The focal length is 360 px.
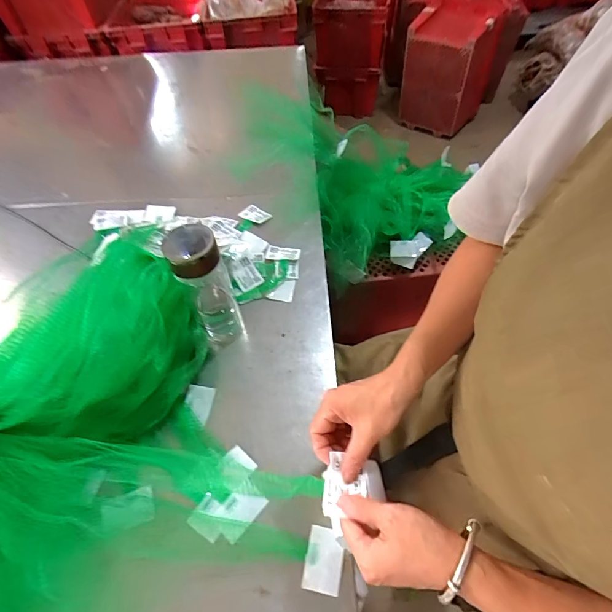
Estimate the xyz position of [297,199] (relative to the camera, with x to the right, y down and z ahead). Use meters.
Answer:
(-0.019, -0.230, 0.776)

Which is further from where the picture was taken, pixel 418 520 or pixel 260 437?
pixel 260 437

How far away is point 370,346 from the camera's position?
61.3 cm

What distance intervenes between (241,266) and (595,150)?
1.684ft

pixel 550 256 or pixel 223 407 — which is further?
pixel 223 407

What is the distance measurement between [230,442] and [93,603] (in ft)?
0.68

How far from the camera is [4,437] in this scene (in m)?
0.39

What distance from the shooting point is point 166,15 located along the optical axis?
62.19 inches

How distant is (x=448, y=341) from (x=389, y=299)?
22.05 inches

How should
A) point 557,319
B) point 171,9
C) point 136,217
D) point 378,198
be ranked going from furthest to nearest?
1. point 171,9
2. point 378,198
3. point 136,217
4. point 557,319

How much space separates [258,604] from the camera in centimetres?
38.5

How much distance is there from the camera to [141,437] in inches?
18.81

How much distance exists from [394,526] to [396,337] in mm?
346

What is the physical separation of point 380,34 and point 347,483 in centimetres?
240.6

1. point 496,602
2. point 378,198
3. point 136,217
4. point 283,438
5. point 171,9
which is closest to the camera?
point 496,602

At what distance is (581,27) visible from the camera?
1.83 metres

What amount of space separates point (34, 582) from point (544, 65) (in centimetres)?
284.5

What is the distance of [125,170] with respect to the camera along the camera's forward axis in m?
1.13

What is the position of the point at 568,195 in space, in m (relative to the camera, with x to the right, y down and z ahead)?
(0.167, -0.070, 0.228)

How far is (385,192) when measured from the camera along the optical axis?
0.94m

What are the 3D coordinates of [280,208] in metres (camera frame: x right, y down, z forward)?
(-0.056, -0.213, 0.788)

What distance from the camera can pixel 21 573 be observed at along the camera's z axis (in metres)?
0.37

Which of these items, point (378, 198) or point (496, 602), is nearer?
point (496, 602)
